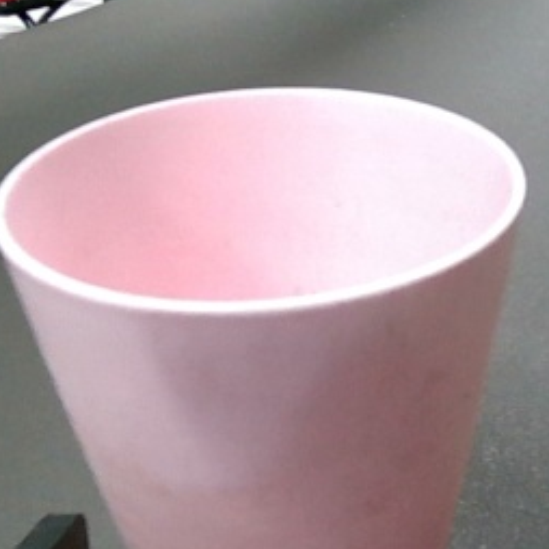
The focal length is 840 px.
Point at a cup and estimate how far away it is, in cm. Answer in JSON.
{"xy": [258, 275], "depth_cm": 16.0}
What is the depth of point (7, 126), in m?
0.369
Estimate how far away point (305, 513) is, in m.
0.113
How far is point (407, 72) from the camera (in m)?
0.440
